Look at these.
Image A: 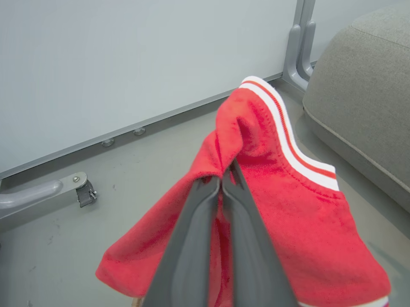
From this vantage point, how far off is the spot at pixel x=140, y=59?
Depth: 0.501 meters.
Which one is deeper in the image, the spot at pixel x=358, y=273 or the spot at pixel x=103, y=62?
Farther: the spot at pixel x=103, y=62
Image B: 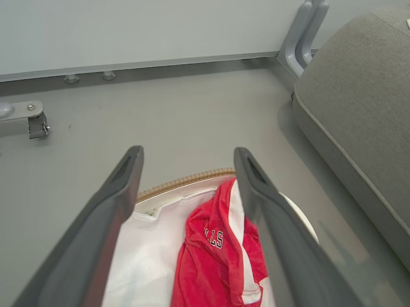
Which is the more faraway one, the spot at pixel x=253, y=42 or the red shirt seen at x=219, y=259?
That's the spot at pixel x=253, y=42.
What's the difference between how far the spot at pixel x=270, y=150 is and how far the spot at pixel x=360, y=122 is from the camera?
Something like 0.168 meters.
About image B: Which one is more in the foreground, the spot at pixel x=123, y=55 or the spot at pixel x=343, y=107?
The spot at pixel x=343, y=107 is the nearer one.
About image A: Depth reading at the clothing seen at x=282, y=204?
Depth: 0.108 meters.
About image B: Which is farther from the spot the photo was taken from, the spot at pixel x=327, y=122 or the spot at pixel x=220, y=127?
I'd go with the spot at pixel x=220, y=127.
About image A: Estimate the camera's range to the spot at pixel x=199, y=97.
I'd say 0.652 meters.
